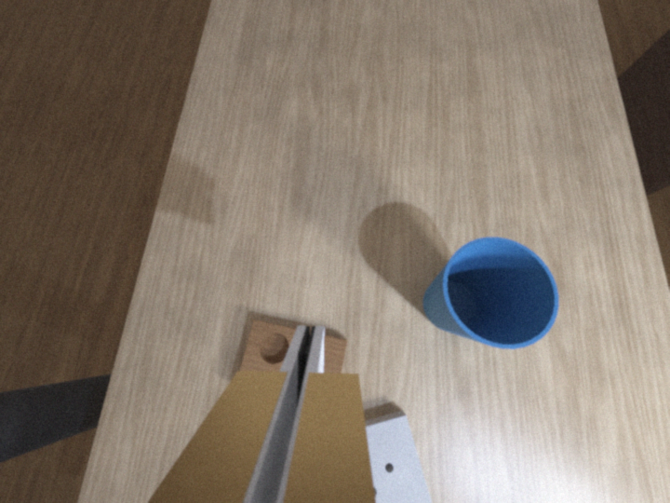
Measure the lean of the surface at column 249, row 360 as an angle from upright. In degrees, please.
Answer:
90 degrees
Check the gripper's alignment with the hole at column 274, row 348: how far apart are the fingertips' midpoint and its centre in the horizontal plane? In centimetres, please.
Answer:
5.9cm
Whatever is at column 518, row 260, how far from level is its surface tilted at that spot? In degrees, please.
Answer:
83 degrees
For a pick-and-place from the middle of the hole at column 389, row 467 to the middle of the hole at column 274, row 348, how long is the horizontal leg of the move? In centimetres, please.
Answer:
15.3cm
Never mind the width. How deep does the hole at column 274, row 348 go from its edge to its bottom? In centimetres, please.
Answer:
1.3cm
